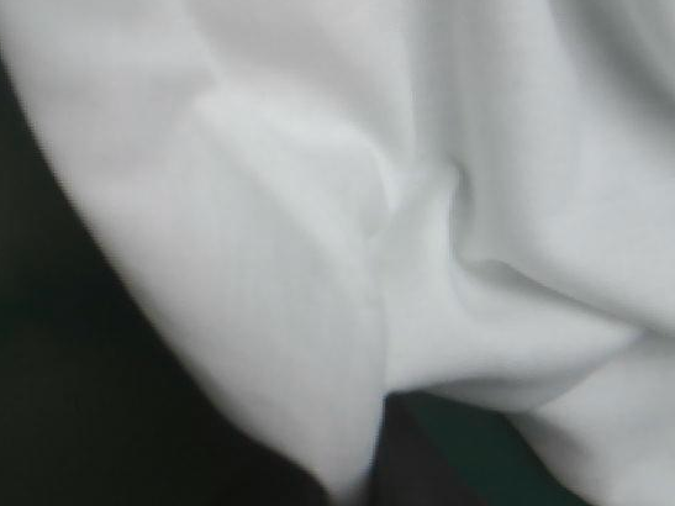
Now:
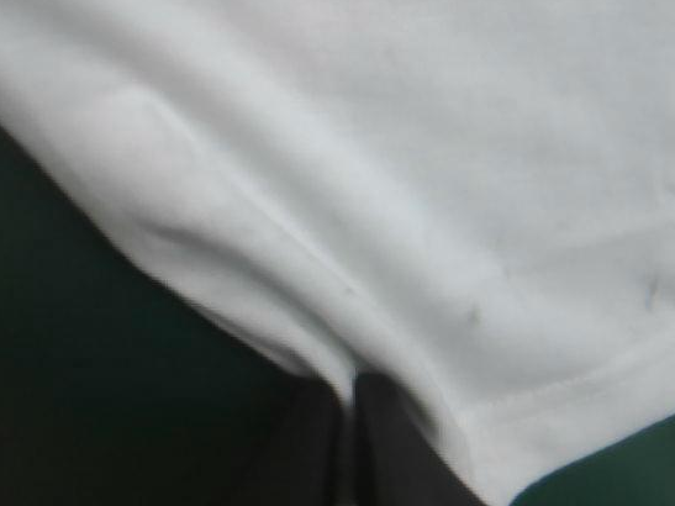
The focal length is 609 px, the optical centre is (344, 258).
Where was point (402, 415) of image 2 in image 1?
on the gripper
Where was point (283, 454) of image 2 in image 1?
on the gripper
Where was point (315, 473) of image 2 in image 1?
on the gripper
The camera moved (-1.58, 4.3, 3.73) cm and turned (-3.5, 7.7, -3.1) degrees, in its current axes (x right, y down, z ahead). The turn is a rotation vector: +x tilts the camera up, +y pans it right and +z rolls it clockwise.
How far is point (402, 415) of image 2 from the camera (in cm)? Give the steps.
In image 1: it moves with the camera, so can't triangulate
Depth by eye ≈ 9.9 cm
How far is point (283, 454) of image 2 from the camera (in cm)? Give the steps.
In image 1: it moves with the camera, so can't triangulate
Depth by eye ≈ 8.6 cm
